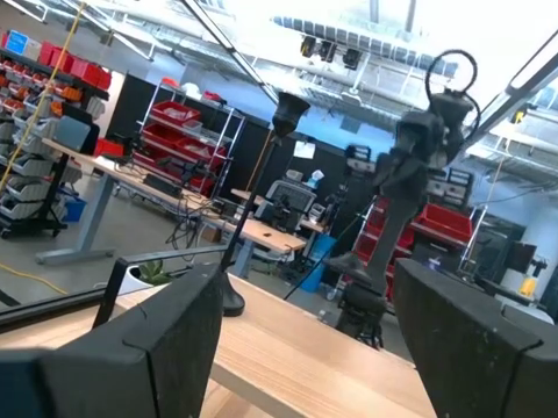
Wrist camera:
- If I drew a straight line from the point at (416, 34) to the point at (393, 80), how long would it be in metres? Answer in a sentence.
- The actual distance between the point at (416, 34) and the point at (393, 80) is close to 0.7 meters.
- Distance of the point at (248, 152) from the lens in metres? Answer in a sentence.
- The estimated depth of the point at (248, 152) from the camera is 4.8 meters.
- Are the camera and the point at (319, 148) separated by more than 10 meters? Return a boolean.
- false
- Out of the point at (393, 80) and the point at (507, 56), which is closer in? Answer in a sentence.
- Measured from the camera, the closer of the point at (393, 80) and the point at (507, 56) is the point at (507, 56).
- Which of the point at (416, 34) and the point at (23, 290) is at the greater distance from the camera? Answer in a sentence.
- Depth comparison of the point at (416, 34) and the point at (23, 290): the farther is the point at (416, 34).
